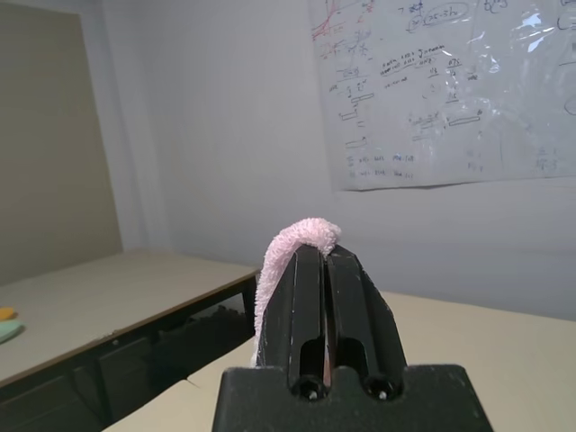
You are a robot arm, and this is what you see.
[INFO] the spot at pixel 112,223 camera range: 2.1 meters
[INFO] the spot at pixel 542,58 depth estimate: 0.9 meters
[INFO] measured depth of the spot at pixel 112,303: 1.2 meters
[INFO] lens-to-spot at pixel 445,291 distance: 1.2 meters
[INFO] more distant: the spot at pixel 394,165 or the spot at pixel 27,196: The spot at pixel 27,196
[INFO] estimated depth of the spot at pixel 113,224: 2.1 meters
